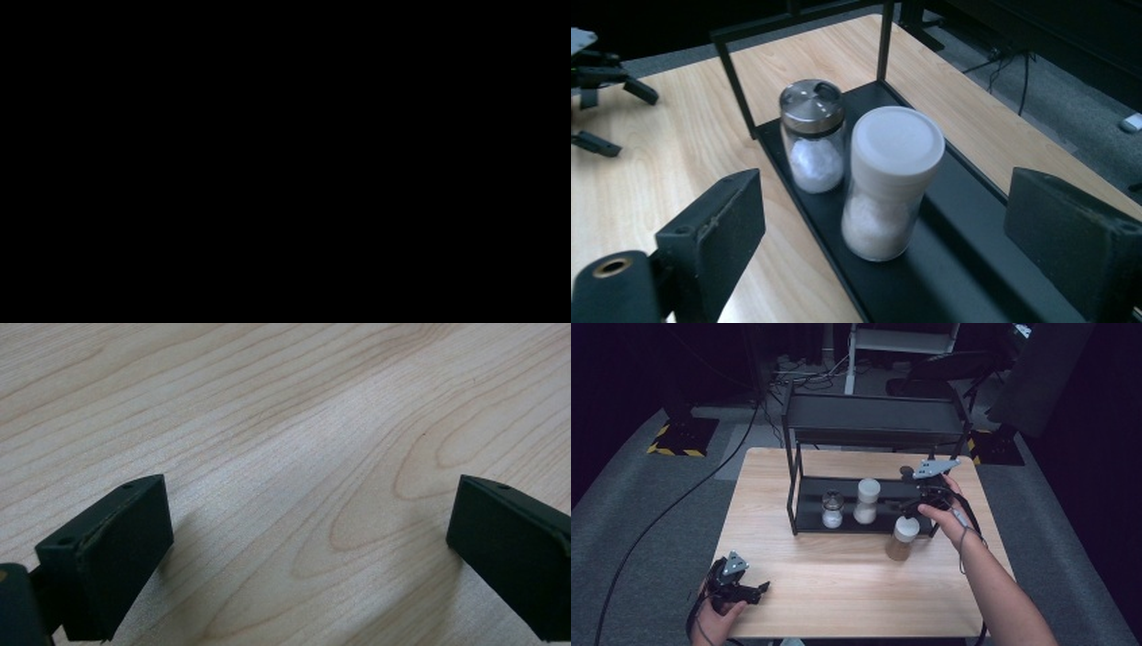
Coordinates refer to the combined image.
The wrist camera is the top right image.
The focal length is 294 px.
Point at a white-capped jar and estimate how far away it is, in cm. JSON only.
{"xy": [888, 182], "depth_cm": 17.0}
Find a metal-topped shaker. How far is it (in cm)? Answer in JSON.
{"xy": [813, 135], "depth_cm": 24.1}
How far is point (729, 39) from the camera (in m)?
0.27
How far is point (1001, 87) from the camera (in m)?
1.57
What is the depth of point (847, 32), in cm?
53.9
